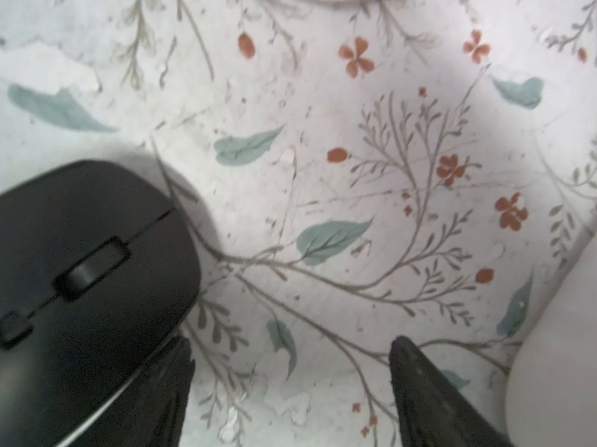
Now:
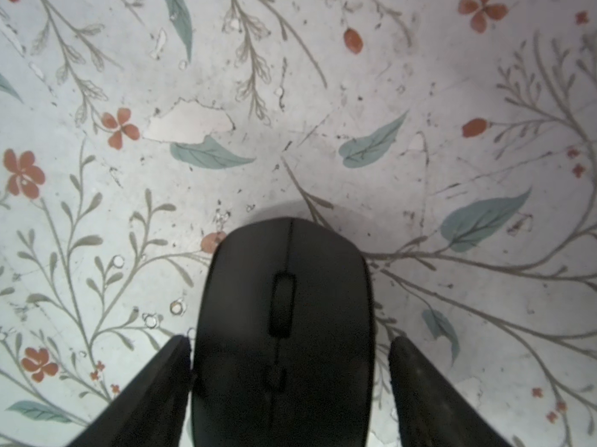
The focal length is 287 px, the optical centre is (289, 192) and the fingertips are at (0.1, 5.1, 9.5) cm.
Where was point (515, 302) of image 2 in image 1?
[349, 319]
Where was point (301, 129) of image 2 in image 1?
[178, 113]
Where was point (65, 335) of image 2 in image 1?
out of view
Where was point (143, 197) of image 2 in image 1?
out of view
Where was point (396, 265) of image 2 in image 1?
[251, 271]
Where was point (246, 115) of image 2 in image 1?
[119, 81]
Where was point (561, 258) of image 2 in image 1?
[388, 283]
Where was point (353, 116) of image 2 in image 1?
[234, 115]
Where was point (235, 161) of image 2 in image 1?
[94, 127]
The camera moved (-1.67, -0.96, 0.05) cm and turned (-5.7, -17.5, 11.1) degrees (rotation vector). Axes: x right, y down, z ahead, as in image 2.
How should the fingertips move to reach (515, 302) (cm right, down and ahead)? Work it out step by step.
Match in image 1: (349, 319)
Lens distortion: small
With the camera's turn undone = (349, 319) rotated by (5.7, 17.5, -11.1) degrees = (469, 276)
Parallax in x = 469 - 515 = -46 px
Pixels from centre = 469 - 289 = 180 px
Depth = (focal length · move right - pixels from centre · move ahead) / parallax = (287 · (-1.67) - 180 · 0.05) / (-46) = (-479.29 - 9) / (-46) = -488.29 / (-46) = 10.6 cm
Right of the camera ≈ 8.4 cm
Down from the camera ≈ 3.8 cm
Offset = (right, down, depth) - fingertips = (8.4, 3.8, 10.6) - (0.1, 5.1, 9.5) = (8.3, -1.3, 1.1) cm
Would closing now pinch that exact spot? no
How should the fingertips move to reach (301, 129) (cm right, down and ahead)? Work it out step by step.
Match in image 1: (178, 113)
Lens distortion: small
With the camera's turn undone = (178, 113) rotated by (5.7, 17.5, -11.1) degrees = (254, 102)
Parallax in x = 254 - 301 = -47 px
Pixels from centre = 254 - 289 = -35 px
Depth = (focal length · move right - pixels from centre · move ahead) / parallax = (287 · (-1.67) - (-35) · 0.05) / (-47) = (-479.29 - (-1.75)) / (-47) = -477.54 / (-47) = 10.2 cm
Right of the camera = (x - centre x) · depth / focal length = (301 - 289) · 10.2 / 287 = 0.4 cm
Down from the camera = (y - centre y) · depth / focal length = (129 - 192) · 10.2 / 287 = -2.2 cm
Offset = (right, down, depth) - fingertips = (0.4, -2.2, 10.2) - (0.1, 5.1, 9.5) = (0.3, -7.3, 0.7) cm
Would closing now pinch that exact spot? no
